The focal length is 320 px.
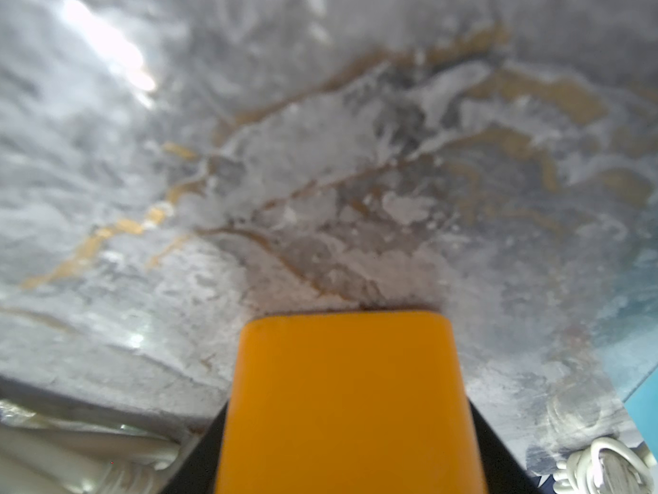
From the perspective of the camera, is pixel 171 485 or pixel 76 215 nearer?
pixel 76 215

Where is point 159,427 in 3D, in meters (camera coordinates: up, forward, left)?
(-0.065, 0.135, 0.065)

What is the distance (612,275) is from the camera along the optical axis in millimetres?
68

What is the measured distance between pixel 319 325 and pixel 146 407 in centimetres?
8.2

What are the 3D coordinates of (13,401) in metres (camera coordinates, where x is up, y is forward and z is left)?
(-0.041, 0.103, 0.091)

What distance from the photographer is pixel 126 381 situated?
9.6 centimetres

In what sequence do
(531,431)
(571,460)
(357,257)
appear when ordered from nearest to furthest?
(357,257)
(531,431)
(571,460)

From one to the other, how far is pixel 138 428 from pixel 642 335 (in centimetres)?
17.8

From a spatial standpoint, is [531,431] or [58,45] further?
[531,431]

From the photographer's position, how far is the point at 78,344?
0.078 m

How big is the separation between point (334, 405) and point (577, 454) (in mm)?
367

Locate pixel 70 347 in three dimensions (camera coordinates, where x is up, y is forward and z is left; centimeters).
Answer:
(-2.1, 7.9, 5.8)

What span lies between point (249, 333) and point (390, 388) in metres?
0.031

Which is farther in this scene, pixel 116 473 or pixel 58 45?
pixel 116 473

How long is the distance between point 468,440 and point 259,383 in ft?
0.135

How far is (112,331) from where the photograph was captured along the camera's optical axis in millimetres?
74

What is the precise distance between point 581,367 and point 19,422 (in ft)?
0.616

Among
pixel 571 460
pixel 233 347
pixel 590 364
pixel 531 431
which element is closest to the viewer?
pixel 233 347

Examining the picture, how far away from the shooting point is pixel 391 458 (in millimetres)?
59

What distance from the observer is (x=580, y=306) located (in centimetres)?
7.8

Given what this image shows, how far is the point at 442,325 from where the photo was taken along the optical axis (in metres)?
0.071

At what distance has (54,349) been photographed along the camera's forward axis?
79 millimetres

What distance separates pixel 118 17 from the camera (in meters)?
0.030
